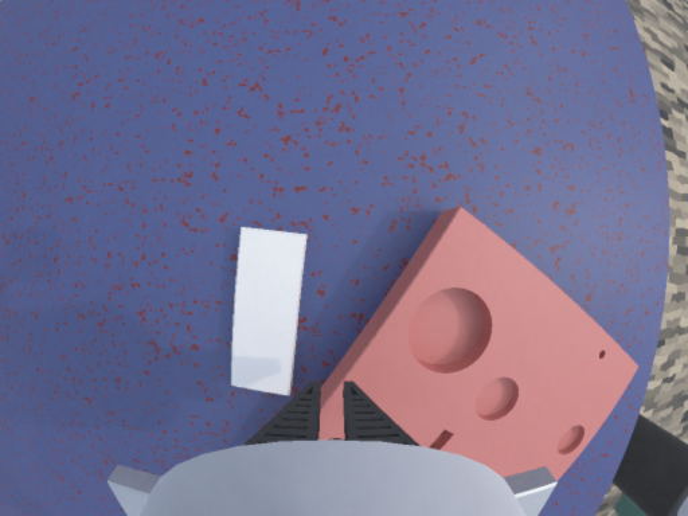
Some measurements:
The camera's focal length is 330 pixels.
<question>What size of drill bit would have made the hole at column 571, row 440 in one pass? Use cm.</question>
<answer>approximately 1.7 centimeters</answer>
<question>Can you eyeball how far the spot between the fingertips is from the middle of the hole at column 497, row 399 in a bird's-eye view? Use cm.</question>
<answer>approximately 6.6 centimeters</answer>
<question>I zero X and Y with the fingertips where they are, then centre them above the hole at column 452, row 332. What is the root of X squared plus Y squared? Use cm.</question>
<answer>approximately 4.5 centimeters</answer>
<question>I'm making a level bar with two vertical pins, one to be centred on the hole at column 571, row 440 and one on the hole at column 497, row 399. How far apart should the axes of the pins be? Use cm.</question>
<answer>approximately 5.8 centimeters</answer>
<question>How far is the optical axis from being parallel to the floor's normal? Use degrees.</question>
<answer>approximately 4°</answer>
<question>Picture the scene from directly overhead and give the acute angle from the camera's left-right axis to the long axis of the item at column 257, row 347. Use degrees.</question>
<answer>approximately 83°</answer>
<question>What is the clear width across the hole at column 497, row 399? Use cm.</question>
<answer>approximately 2.0 centimeters</answer>
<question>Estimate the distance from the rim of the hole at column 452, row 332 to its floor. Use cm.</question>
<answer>approximately 0.9 centimeters</answer>
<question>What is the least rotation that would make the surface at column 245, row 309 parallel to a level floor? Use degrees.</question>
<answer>approximately 0°</answer>
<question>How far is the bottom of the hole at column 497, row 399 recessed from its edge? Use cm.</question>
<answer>approximately 0.5 centimeters</answer>
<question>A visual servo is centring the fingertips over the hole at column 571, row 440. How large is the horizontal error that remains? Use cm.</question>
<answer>approximately 12.3 centimeters</answer>
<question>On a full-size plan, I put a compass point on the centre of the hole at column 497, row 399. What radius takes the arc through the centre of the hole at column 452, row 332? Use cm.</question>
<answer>approximately 3.7 centimeters</answer>
